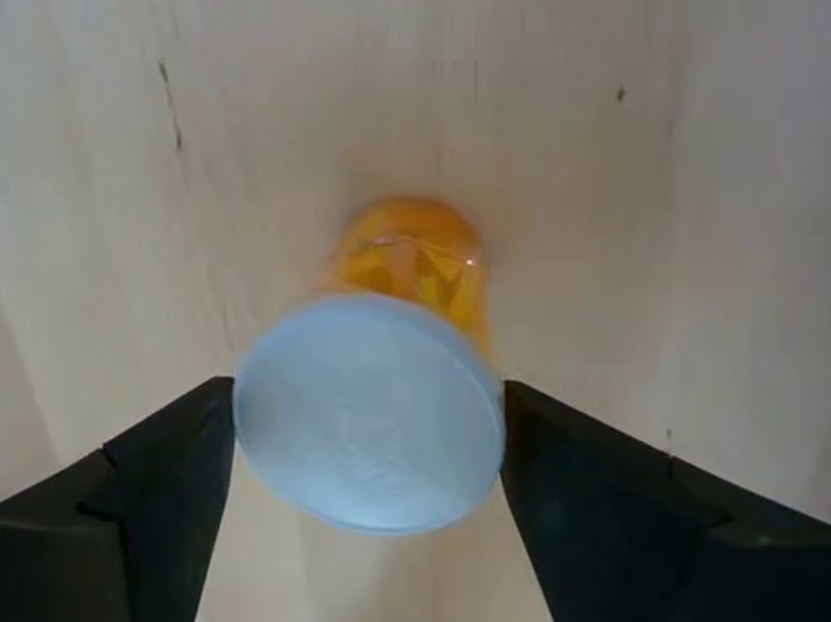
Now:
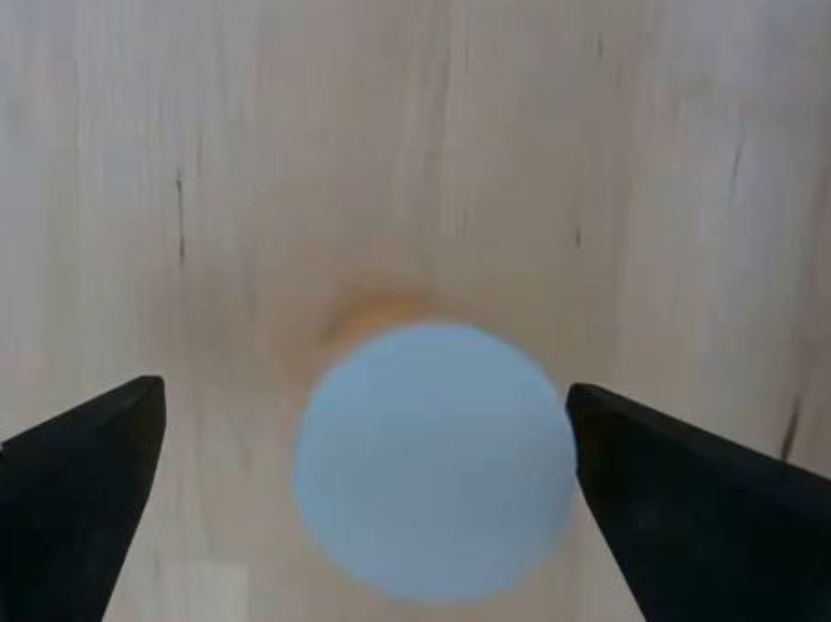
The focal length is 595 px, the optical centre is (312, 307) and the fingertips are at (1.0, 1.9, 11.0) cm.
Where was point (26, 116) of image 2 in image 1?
[12, 17]
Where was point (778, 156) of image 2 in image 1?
out of view
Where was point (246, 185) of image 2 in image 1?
[229, 73]
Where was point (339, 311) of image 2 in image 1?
[346, 211]
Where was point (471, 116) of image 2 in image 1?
out of view
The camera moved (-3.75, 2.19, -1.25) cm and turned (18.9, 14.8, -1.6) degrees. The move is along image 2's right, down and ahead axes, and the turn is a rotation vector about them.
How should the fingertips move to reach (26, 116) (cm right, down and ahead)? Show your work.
Same point in image 1: (12, 17)
Lens distortion: small
With the camera's turn undone = (12, 17) rotated by (-18.9, -14.8, 1.6) degrees = (-159, 194)
Shift in x = -159 - 26 = -185 px
Pixels from centre = -159 - 312 = -471 px
Depth = (focal length * move right - pixels from centre * move ahead) / shift = (595 * (-3.75) - (-471) * (-1.25)) / (-185) = (-2231.25 - 588.75) / (-185) = -2820 / (-185) = 15.2 cm
Right of the camera: about -7.4 cm
Down from the camera: about -5.0 cm
Offset = (right, down, depth) - fingertips = (-7.4, -5.0, 15.2) - (1.0, 1.9, 11.0) = (-8.4, -6.9, 4.2) cm
Between the fingers? no
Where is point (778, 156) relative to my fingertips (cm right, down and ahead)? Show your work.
Same point in image 1: out of view, so can't triangulate
Depth: about 14.7 cm
Right of the camera: about 11.7 cm
Down from the camera: about -3.8 cm
Offset = (right, down, depth) - fingertips = (11.7, -3.8, 14.7) - (1.0, 1.9, 11.0) = (10.7, -5.7, 3.7) cm
Between the fingers? no
